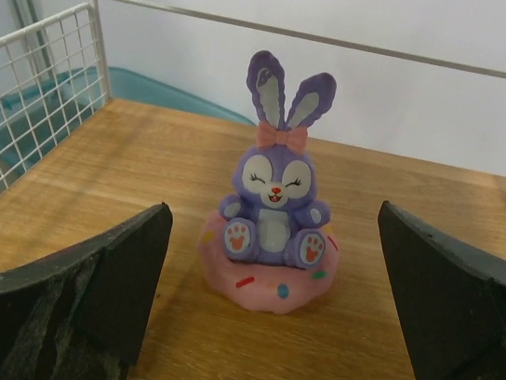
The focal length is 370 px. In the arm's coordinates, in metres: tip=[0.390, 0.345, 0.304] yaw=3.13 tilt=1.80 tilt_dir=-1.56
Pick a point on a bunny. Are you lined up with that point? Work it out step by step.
Bunny: pixel (275, 217)
Spot straight below the gripper: (272, 223)
Gap right in the image ≈ 0.001 m
Gap up in the image ≈ 0.003 m
Image right, in the arm's axes = (cos(yaw), sin(yaw)) = (cos(3.13), sin(3.13)) = (-1.000, 0.012)
Image up, in the arm's axes = (-sin(yaw), cos(yaw)) = (-0.012, -1.000)
Move = gap right · image right + gap up · image up = 0.001 · (-1.000, 0.012) + 0.003 · (-0.012, -1.000) = (-0.001, -0.003) m
Target = tip + move = (0.390, 0.345) + (-0.001, -0.003) = (0.389, 0.342) m
Length of the move = √((-0.001)² + (-0.003)²) = 0.003 m
Lined up (within 0.02 m)? 0.003 < 0.02, so yes
